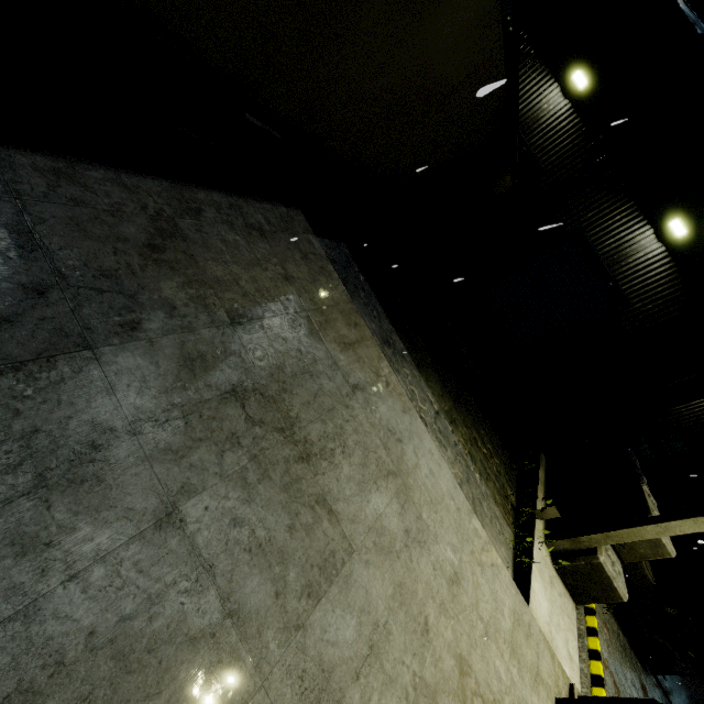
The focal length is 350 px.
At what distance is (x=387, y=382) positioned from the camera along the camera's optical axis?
5.26 metres

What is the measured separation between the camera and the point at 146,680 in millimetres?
1894

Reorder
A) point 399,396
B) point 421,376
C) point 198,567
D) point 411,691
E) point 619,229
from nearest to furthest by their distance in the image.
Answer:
point 198,567 < point 411,691 < point 399,396 < point 421,376 < point 619,229

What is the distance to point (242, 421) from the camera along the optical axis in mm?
3082

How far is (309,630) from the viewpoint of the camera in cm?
267

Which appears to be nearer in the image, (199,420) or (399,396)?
(199,420)

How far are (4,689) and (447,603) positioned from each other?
149 inches

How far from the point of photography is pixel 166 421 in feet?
8.54

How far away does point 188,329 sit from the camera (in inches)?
122

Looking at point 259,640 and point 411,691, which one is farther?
point 411,691

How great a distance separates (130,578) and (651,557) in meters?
9.48

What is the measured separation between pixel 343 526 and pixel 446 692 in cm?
186

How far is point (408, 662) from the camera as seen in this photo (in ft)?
10.5

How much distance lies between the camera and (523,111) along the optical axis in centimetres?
1098

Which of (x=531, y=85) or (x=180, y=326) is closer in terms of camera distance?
(x=180, y=326)

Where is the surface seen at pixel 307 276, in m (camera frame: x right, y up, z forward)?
(-0.63, 1.06, 4.97)

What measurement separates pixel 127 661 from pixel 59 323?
206cm

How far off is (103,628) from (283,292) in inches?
133

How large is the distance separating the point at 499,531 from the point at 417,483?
375 centimetres

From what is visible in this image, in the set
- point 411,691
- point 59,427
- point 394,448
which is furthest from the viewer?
point 394,448

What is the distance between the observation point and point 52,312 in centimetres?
238

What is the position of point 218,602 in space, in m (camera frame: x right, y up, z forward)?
(-0.88, -1.64, 2.31)

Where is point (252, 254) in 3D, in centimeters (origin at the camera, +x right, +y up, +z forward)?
(-121, 118, 428)
